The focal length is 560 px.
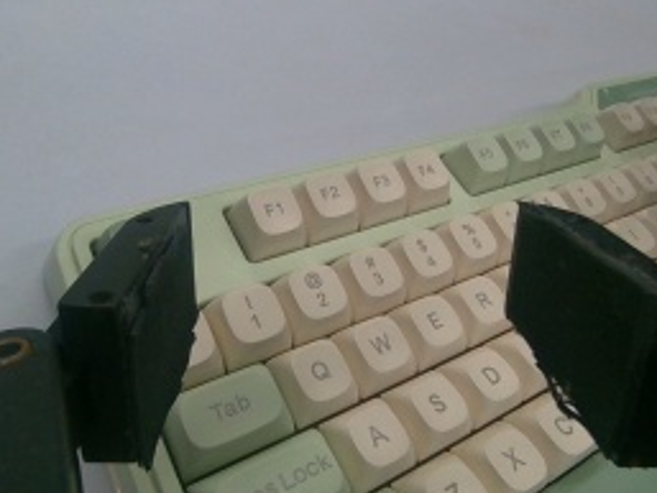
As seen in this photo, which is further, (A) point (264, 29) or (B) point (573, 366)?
(A) point (264, 29)

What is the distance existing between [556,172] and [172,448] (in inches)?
6.68

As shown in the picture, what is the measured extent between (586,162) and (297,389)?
0.525 feet

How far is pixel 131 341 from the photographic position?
0.07 meters

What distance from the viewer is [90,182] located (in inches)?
7.56

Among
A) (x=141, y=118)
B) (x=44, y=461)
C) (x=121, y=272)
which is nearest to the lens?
(x=44, y=461)

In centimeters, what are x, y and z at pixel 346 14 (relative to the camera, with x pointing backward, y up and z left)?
(-31.6, 13.4, -1.0)

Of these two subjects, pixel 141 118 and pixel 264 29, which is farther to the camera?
pixel 264 29

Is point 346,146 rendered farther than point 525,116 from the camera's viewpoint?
No

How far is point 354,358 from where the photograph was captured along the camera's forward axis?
0.14 meters

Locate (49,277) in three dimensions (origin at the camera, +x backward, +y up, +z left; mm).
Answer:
(-157, -9, 81)

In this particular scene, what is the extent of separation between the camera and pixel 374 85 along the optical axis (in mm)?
278

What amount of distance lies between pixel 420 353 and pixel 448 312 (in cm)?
1.5

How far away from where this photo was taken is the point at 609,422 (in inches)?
3.05

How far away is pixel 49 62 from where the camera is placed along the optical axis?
22.5 centimetres

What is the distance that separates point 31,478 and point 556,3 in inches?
17.64

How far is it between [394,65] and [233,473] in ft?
0.77

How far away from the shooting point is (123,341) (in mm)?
67

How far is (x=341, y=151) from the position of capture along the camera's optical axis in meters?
0.24

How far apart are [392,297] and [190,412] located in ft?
0.20

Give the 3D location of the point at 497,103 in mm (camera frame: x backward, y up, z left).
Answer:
(-297, 76, -89)

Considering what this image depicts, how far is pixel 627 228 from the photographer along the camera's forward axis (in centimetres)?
20.1

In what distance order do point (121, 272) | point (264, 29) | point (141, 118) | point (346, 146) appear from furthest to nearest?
point (264, 29) > point (346, 146) > point (141, 118) > point (121, 272)
